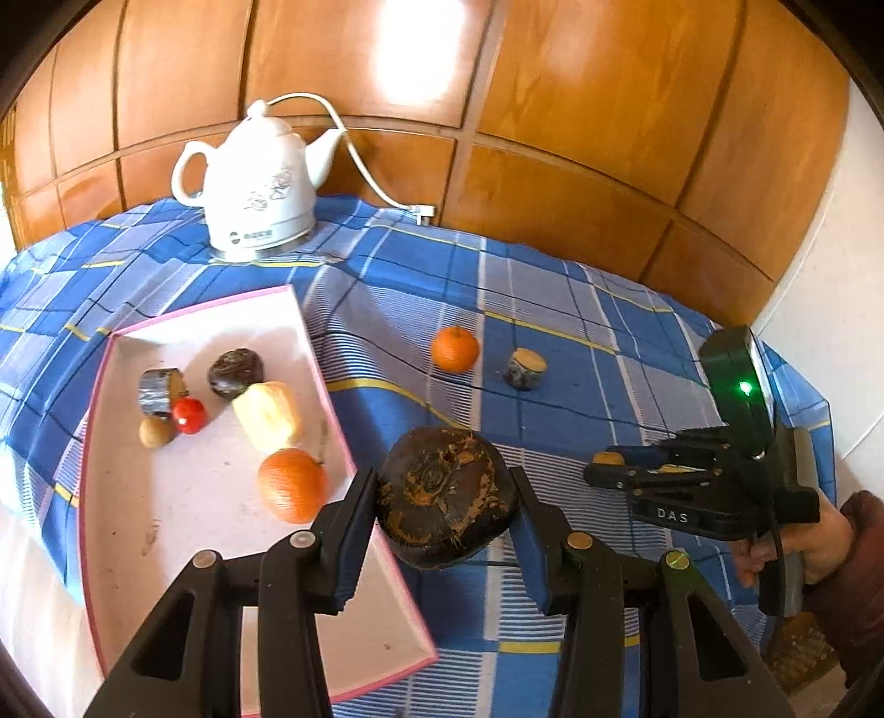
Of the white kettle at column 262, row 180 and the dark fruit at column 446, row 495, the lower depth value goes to the dark fruit.
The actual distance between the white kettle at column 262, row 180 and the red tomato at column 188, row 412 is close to 11 inches.
